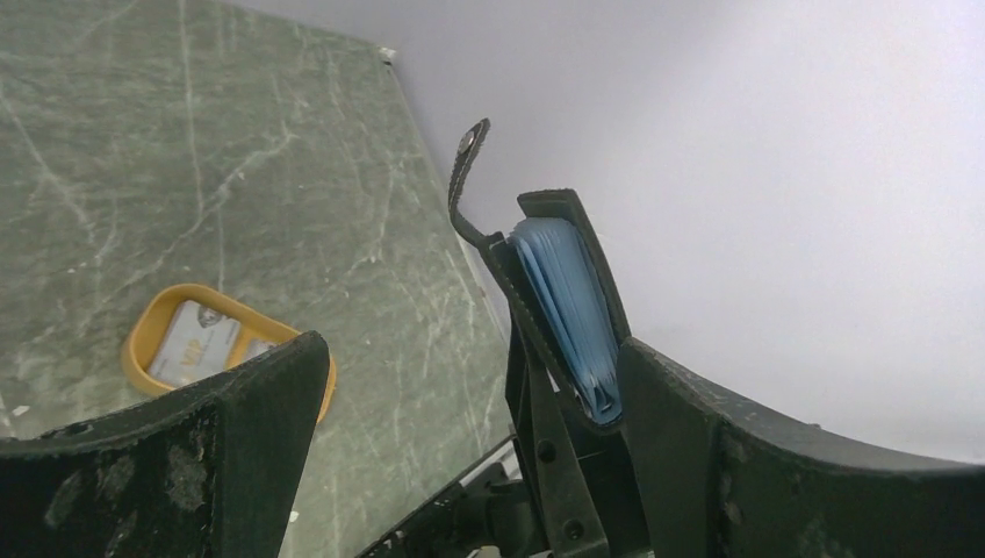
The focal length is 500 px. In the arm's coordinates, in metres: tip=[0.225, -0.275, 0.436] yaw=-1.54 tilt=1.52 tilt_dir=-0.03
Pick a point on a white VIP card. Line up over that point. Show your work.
White VIP card: at (203, 330)
Going straight down, the gripper lands at: (79, 510)
Offset right in the image ≈ 0.031 m
Offset up in the image ≈ 0.163 m
Image right, in the arm's axes = (cos(yaw), sin(yaw)) = (cos(-1.54), sin(-1.54)) = (0.031, -1.000)
Image up, in the arm's axes = (-sin(yaw), cos(yaw)) = (1.000, 0.031)
Move = offset right · image right + offset up · image up = 0.031 · (0.031, -1.000) + 0.163 · (1.000, 0.031) = (0.164, -0.026) m
Goal = tip + move = (0.225, -0.275) + (0.164, -0.026) = (0.389, -0.301) m
Distance to move = √(0.164² + (-0.026)²) = 0.166 m
Already lined up (within 0.02 m)? 0.166 ≥ 0.02, so no
